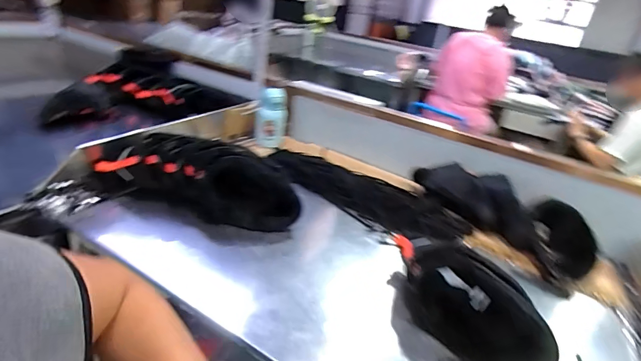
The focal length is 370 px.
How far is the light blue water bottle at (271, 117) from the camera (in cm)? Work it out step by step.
Edge pixels: (275, 87), (269, 148)
Actual span: about 18.5 cm
Apparent span = sqrt((275 - 269)^2 + (148 - 87)^2) = 61 px
Depth = focal length * actual span / apparent span = 370 * 18.5 / 61 = 112.2 cm
